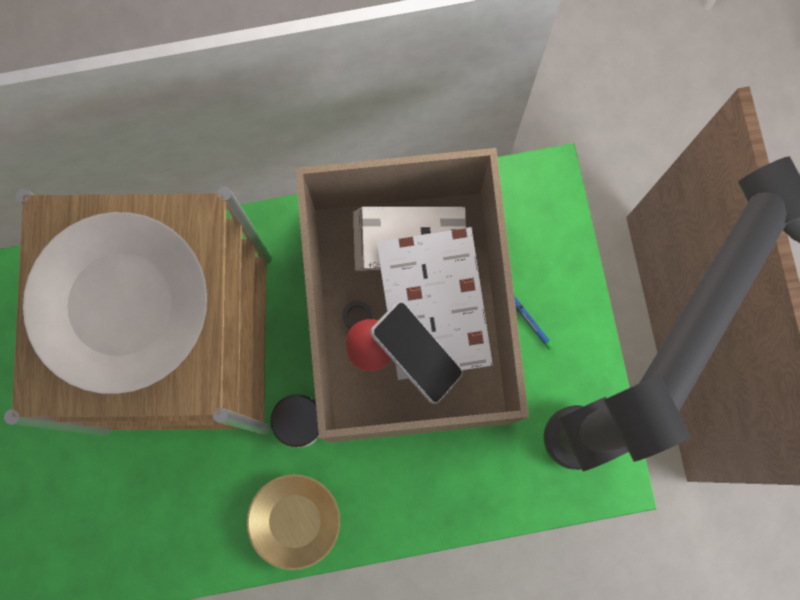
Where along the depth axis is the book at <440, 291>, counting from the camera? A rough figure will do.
about 5 feet
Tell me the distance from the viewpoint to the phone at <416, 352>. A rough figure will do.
about 5 feet
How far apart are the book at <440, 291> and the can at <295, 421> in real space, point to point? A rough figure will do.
about 1 foot
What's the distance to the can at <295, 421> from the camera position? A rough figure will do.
about 6 feet
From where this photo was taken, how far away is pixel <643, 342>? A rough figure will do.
about 8 feet
